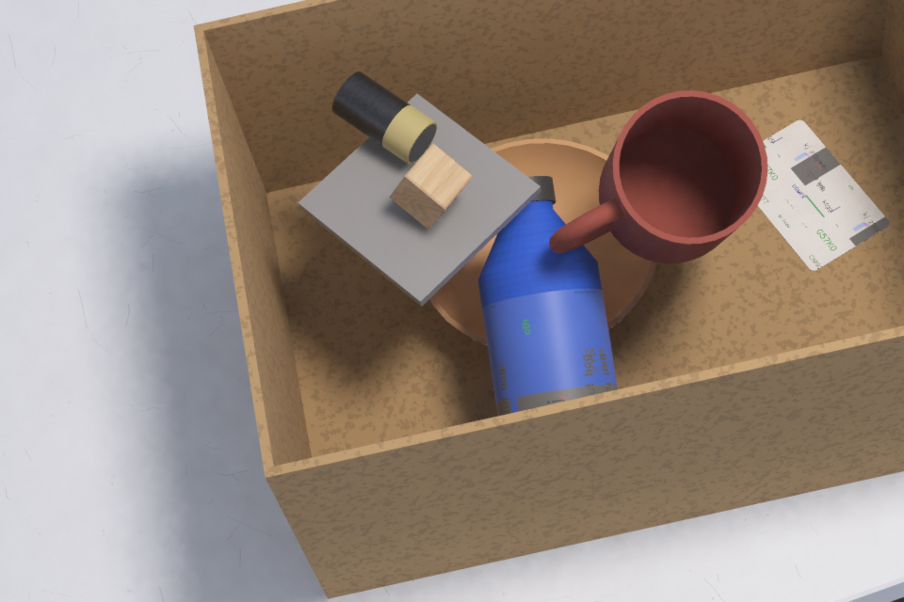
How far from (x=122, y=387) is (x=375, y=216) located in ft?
0.67

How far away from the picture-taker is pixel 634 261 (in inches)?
44.72

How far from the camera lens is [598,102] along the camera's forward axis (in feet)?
3.89

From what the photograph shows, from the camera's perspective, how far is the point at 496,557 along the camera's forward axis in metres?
1.08

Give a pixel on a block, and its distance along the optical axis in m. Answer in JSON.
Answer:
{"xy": [430, 186], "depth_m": 1.019}

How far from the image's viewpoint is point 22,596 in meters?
1.11

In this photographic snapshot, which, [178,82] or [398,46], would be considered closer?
[398,46]

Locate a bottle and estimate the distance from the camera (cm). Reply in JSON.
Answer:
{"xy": [543, 313], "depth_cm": 103.4}

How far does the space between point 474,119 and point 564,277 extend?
172 millimetres

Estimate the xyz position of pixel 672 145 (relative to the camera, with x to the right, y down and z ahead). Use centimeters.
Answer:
(11.6, -8.2, 107.4)

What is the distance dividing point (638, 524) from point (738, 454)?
8.4cm

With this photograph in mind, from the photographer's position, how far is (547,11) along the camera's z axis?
3.603 feet

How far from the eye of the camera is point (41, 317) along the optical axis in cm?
118.5

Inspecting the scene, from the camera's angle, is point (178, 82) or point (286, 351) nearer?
point (286, 351)

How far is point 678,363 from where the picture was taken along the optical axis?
1122mm

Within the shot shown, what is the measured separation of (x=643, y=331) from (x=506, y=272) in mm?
124

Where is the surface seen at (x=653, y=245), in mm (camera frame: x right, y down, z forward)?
(101, -27, 1016)

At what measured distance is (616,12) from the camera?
1111mm
